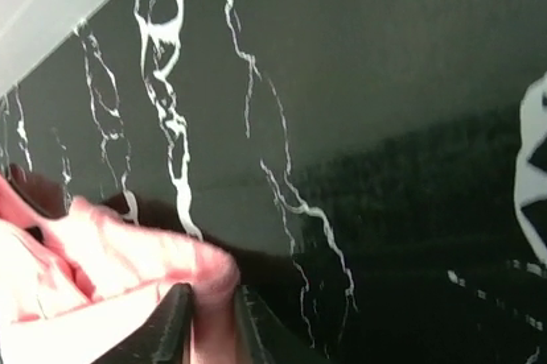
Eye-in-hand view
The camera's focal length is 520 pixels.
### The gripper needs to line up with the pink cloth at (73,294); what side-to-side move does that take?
Around 63 millimeters left.

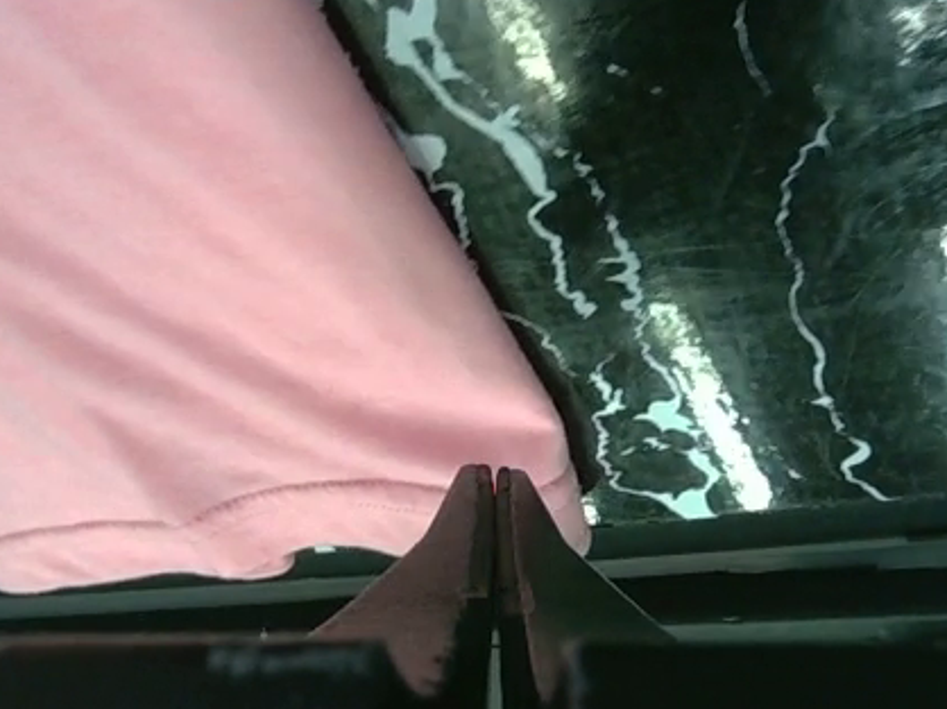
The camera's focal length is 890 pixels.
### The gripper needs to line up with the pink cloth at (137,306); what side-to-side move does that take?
Around 70 millimeters left.

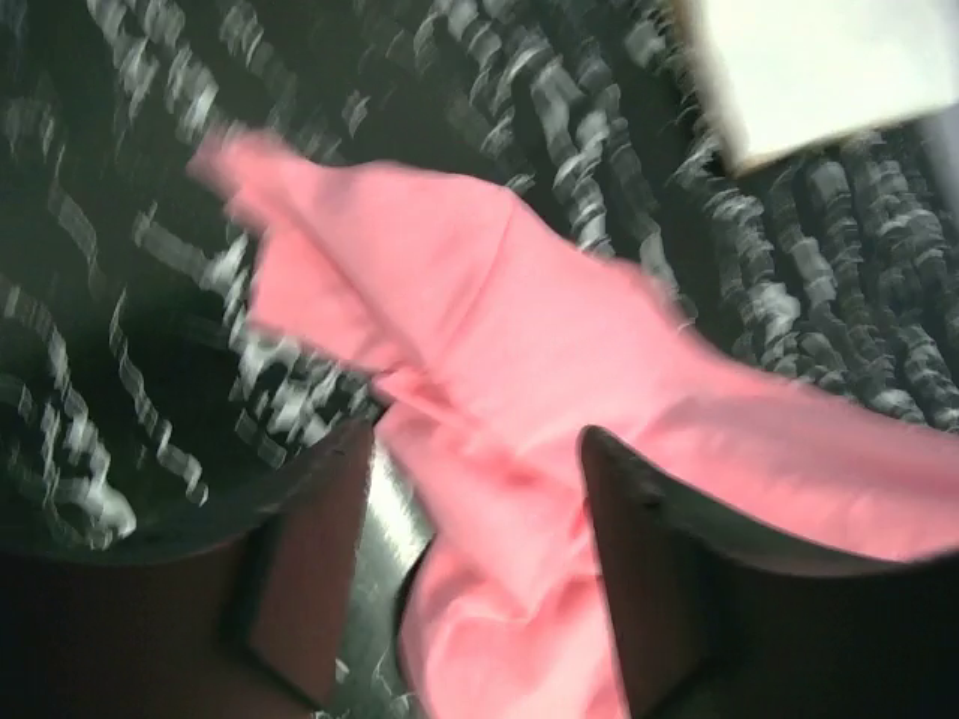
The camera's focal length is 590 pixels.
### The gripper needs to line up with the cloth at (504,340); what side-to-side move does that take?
Around 14 millimeters right.

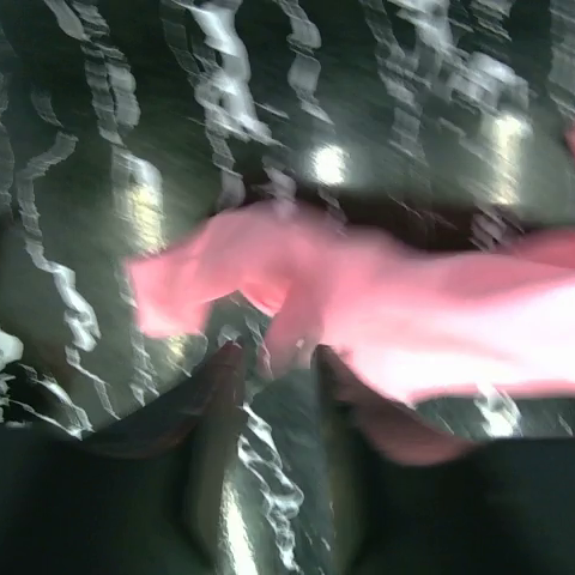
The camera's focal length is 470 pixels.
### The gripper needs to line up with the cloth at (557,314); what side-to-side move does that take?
Around 144 millimeters right.

